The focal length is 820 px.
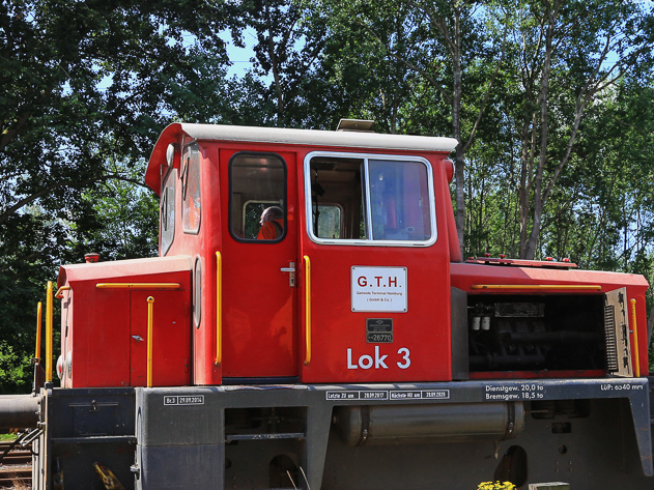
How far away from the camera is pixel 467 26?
25.0 meters

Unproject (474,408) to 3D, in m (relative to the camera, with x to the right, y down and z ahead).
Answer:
(1.22, 1.36, 6.73)

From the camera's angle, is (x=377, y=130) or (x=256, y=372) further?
(x=377, y=130)

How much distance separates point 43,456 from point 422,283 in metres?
3.23

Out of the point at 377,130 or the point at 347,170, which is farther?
the point at 377,130

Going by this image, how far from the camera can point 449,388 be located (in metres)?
6.68

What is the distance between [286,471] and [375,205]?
2317mm

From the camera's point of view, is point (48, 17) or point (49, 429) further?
point (48, 17)

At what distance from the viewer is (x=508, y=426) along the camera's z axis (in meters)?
6.87

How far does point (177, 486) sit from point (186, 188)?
244 centimetres

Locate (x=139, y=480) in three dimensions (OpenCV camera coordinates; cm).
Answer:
(-138, 174, 614)

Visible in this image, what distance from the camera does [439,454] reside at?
7147 millimetres

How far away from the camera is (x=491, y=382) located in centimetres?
681

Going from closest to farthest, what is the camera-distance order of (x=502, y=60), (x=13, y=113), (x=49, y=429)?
(x=49, y=429) → (x=13, y=113) → (x=502, y=60)

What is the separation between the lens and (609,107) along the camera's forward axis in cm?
2717

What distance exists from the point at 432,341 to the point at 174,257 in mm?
2295

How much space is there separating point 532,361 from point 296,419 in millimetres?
2524

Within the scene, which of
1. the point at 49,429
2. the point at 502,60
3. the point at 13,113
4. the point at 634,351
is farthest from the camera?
the point at 502,60

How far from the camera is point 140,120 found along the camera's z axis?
2224 cm

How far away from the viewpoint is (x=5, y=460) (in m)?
11.9

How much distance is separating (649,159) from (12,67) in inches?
792

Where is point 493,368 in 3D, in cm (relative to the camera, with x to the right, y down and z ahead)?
(157, 116, 760)

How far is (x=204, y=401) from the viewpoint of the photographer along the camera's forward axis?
20.4 feet
